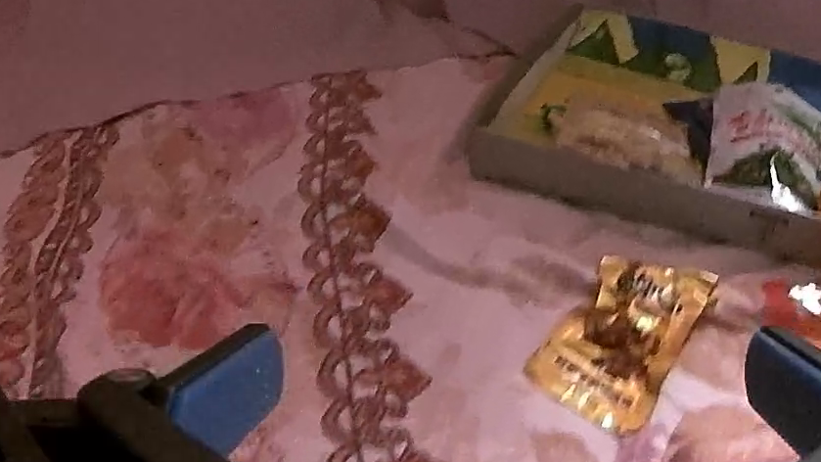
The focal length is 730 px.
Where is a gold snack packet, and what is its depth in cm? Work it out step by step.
Location: (605, 362)
Endpoints: (578, 309), (676, 361)
Size in pixels = √((676 − 578)² + (361 − 309)²) = 111 px
True size ≈ 5.5 cm
Depth = focal length × true size ÷ size in pixels = 730 × 5.5 ÷ 111 = 36.2 cm
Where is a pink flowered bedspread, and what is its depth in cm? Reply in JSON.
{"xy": [322, 207], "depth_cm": 39.6}
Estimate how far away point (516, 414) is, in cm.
31.0
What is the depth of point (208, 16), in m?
0.516
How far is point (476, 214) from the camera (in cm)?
41.6
